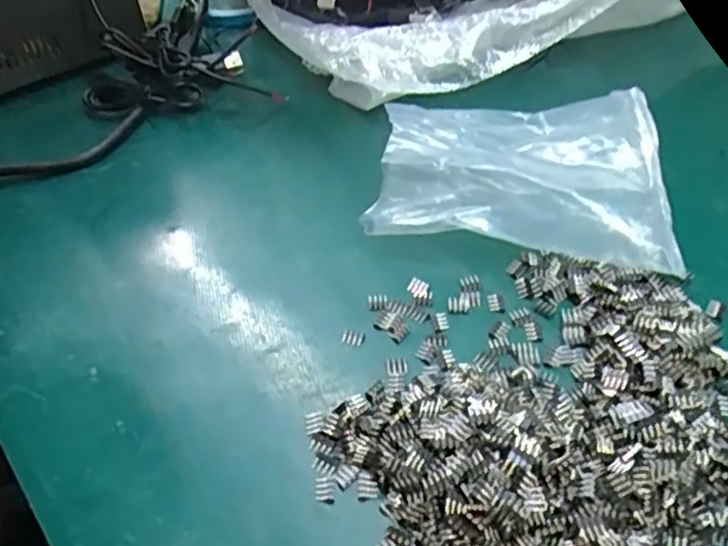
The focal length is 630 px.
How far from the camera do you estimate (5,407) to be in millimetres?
278

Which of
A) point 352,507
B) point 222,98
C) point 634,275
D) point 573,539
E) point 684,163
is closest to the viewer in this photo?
point 573,539

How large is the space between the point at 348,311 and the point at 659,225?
16.0 centimetres

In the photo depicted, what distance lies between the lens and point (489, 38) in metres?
0.395

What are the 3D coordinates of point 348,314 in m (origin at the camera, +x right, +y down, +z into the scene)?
(-0.007, 0.020, 0.306)

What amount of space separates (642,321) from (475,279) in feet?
0.260

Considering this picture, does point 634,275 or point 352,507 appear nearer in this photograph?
point 352,507

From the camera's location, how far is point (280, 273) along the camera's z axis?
331 mm

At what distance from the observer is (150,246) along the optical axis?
34.3cm

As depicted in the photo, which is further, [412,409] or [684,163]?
[684,163]

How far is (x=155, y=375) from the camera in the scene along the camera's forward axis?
0.288 meters

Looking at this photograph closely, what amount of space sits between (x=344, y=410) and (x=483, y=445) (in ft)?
0.199

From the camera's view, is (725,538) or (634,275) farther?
(634,275)

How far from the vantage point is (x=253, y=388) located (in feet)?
0.921

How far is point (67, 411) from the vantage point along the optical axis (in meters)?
0.276

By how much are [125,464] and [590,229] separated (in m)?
0.250

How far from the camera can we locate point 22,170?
377 millimetres

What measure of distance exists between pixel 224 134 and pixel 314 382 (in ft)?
0.665

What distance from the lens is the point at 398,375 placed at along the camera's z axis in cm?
27.9

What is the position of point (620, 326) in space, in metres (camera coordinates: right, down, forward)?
(0.115, 0.024, 0.281)

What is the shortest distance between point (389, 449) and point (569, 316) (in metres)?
0.111

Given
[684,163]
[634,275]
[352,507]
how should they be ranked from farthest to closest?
[684,163]
[634,275]
[352,507]

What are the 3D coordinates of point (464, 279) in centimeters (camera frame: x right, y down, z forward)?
(5.0, 0.3, 31.4)
